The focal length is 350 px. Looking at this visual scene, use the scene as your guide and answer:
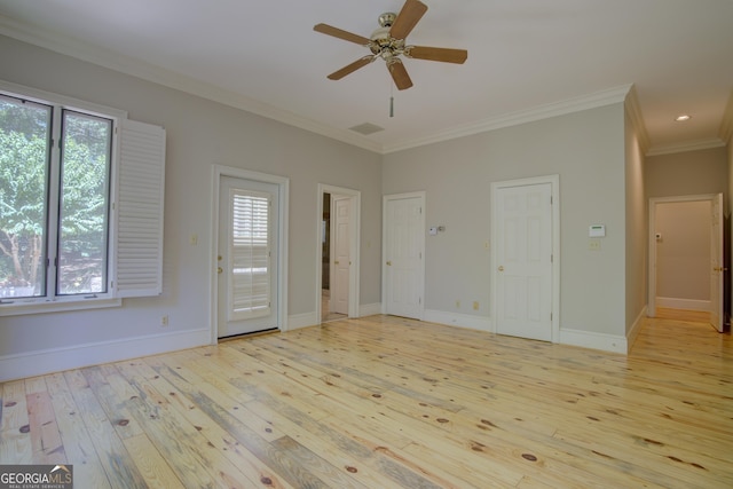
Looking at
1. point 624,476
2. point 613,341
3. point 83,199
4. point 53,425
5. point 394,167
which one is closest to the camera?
point 624,476

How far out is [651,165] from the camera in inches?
254

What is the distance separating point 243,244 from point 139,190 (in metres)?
1.36

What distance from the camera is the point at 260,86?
13.8 feet

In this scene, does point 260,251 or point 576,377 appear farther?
point 260,251

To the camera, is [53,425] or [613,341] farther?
[613,341]

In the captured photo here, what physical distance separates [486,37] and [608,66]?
5.00 feet

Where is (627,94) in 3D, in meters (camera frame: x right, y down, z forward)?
(3.05, -1.76, 4.07)

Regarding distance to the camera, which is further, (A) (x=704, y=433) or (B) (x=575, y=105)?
(B) (x=575, y=105)

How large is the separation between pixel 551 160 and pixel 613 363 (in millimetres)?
2570

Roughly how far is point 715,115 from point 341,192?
544cm

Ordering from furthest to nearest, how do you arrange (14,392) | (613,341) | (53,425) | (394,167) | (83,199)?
(394,167) > (613,341) > (83,199) > (14,392) > (53,425)

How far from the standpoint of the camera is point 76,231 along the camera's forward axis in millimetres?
3352

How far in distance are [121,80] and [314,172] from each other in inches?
101

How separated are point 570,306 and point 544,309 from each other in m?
0.32

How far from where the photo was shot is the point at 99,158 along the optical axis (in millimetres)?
3490

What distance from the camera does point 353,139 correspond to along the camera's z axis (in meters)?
5.96

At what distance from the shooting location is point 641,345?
448cm

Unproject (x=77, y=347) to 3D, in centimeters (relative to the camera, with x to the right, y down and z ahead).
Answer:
(-279, 99, 336)

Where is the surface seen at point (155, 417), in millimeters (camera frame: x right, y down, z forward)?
(-1479, 1211, 2434)

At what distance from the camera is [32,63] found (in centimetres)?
313

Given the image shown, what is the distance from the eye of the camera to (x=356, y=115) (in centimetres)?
503

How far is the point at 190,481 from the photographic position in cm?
178
